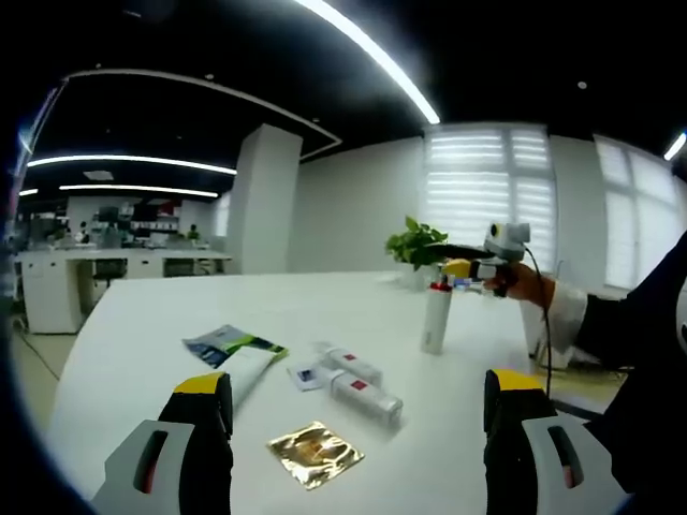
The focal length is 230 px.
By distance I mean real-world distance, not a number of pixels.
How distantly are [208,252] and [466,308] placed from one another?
8.759ft

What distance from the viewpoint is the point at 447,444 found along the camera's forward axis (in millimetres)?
165

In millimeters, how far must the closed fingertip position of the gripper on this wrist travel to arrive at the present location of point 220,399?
75

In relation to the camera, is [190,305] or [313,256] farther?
[313,256]

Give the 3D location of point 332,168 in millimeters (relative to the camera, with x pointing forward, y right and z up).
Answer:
(3492, -364, 1698)

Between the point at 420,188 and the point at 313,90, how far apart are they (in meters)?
1.808

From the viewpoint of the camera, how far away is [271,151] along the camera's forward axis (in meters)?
2.608

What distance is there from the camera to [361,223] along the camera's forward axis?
10.317ft

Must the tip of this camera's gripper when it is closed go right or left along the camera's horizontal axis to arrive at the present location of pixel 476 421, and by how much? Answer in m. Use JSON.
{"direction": "right", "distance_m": 0.144}

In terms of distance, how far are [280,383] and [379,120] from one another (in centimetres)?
336.2

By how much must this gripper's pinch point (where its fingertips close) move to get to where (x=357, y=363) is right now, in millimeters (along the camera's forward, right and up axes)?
(163, 8, -72)

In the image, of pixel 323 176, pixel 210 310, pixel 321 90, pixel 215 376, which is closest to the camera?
pixel 215 376

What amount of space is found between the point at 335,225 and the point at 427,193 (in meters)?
1.483

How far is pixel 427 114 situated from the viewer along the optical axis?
200.4cm

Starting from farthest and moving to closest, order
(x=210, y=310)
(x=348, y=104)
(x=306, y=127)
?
(x=306, y=127) > (x=348, y=104) > (x=210, y=310)

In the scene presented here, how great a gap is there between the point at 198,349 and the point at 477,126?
320.8cm

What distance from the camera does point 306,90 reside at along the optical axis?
2044 millimetres

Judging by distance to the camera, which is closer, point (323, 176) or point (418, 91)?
point (418, 91)

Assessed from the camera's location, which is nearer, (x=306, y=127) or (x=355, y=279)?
(x=355, y=279)

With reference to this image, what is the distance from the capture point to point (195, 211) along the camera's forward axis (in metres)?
4.877

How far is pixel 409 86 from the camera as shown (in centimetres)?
157.6

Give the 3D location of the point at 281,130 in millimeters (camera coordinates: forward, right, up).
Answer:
(2644, -1020, 1989)

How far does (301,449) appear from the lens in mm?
154

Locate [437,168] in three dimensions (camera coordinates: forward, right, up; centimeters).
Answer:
(248.5, 103.0, 127.1)

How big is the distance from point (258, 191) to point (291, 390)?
9.407 ft

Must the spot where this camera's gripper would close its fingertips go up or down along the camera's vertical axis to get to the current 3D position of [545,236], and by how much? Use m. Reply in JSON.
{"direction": "up", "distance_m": 0.420}

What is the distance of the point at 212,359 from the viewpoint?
27.2cm
